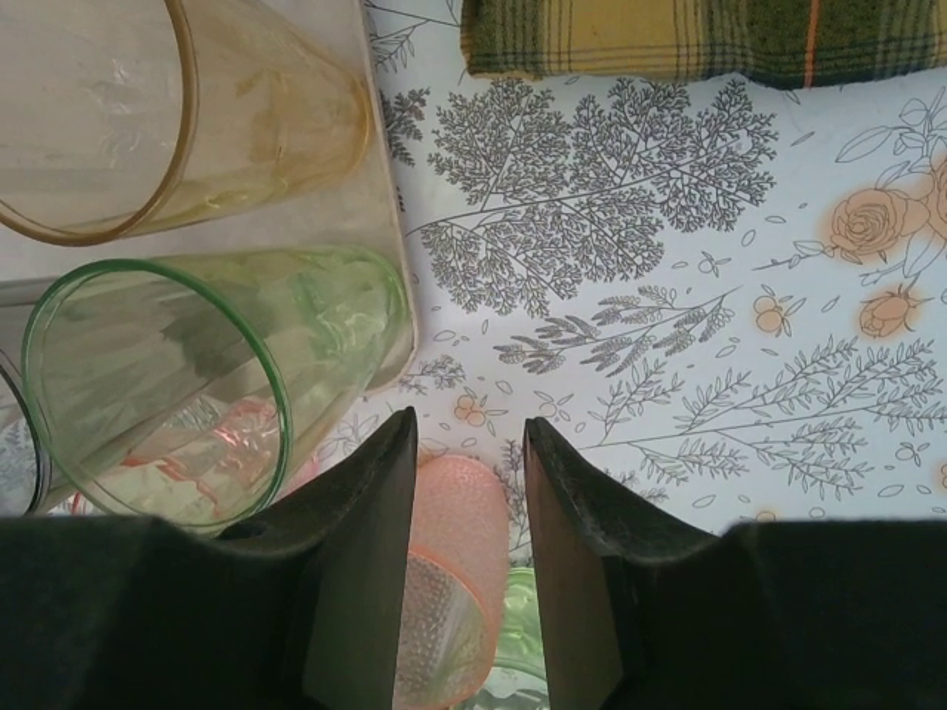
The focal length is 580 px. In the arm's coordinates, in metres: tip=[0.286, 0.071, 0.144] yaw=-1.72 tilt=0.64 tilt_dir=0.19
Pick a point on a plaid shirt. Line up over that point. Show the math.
Plaid shirt: at (784, 43)
Where the gripper would land: (542, 320)
Error right in the picture ≈ 0.087 m
Error up in the picture ≈ 0.110 m
Picture right, in the arm's axes = (cos(yaw), sin(yaw)) = (cos(-1.72), sin(-1.72)) = (-0.149, -0.989)
Picture up, in the arm's axes = (-sin(yaw), cos(yaw)) = (0.989, -0.149)
Move = error right · picture right + error up · picture up = 0.087 · (-0.149, -0.989) + 0.110 · (0.989, -0.149) = (0.096, -0.102) m
New position = tip + move = (0.286, 0.071) + (0.096, -0.102) = (0.382, -0.031) m
Length of the move = √(0.096² + (-0.102)²) = 0.140 m
Lined up before the move (within 0.02 m)? 0.140 ≥ 0.02, so no
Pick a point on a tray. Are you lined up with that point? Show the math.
Tray: at (363, 203)
Where the gripper would land: (542, 320)
Error right in the picture ≈ -0.084 m
Error up in the picture ≈ 0.053 m
Picture right, in the arm's axes = (cos(yaw), sin(yaw)) = (cos(-1.72), sin(-1.72)) = (-0.149, -0.989)
Picture up, in the arm's axes = (-sin(yaw), cos(yaw)) = (0.989, -0.149)
Move = error right · picture right + error up · picture up = -0.084 · (-0.149, -0.989) + 0.053 · (0.989, -0.149) = (0.065, 0.075) m
New position = tip + move = (0.286, 0.071) + (0.065, 0.075) = (0.351, 0.146) m
Length of the move = √(0.065² + 0.075²) = 0.099 m
Lined up (within 0.02 m)? 0.099 ≥ 0.02, so no
